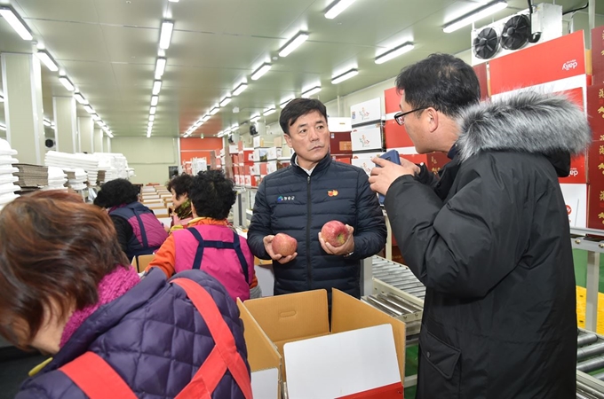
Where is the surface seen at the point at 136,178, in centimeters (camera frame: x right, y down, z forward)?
(-1244, -157, 2859)

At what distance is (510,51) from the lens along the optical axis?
3150 mm

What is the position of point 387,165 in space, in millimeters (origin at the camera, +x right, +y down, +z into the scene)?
(288, -115, 1278)

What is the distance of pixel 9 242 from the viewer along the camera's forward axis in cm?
72

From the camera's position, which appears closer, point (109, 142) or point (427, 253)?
point (427, 253)

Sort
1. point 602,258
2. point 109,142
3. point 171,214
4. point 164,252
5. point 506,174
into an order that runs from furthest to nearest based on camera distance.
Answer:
1. point 109,142
2. point 602,258
3. point 171,214
4. point 164,252
5. point 506,174

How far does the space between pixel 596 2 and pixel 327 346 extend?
30.6 ft

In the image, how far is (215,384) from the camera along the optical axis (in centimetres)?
83

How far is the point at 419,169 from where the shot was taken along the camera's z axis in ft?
5.08

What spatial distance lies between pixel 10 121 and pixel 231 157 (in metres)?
6.23

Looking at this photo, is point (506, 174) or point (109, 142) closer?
point (506, 174)

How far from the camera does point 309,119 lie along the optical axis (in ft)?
7.04

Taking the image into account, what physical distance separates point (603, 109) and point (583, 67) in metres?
0.42

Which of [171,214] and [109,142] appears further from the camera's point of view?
[109,142]

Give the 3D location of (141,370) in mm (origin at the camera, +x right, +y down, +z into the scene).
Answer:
(-309, 330, 734)

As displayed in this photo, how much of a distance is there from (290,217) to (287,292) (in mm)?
422

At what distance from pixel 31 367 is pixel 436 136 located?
431 centimetres

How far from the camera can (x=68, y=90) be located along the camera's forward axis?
42.6 feet

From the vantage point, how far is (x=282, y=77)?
12.4 m

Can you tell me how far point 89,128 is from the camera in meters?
18.0

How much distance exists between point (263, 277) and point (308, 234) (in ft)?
3.48

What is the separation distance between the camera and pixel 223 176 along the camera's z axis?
2.46m

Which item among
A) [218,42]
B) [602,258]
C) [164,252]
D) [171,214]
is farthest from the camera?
[218,42]
